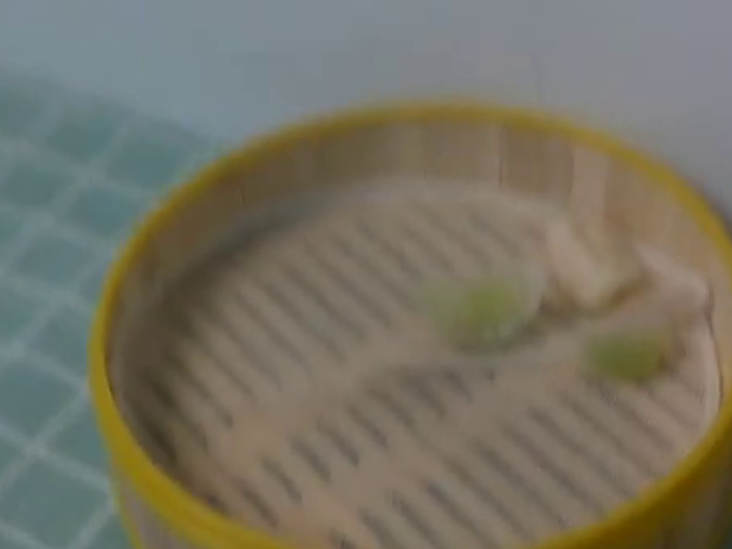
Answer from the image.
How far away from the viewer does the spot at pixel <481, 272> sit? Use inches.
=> 24.9 in
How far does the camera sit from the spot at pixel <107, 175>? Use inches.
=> 28.2 in
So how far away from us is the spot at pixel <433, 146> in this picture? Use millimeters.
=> 663 mm
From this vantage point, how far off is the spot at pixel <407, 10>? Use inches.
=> 25.7 in
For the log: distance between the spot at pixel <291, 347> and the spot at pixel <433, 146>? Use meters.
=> 0.123 m
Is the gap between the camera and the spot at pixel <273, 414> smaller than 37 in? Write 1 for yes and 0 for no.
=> 1
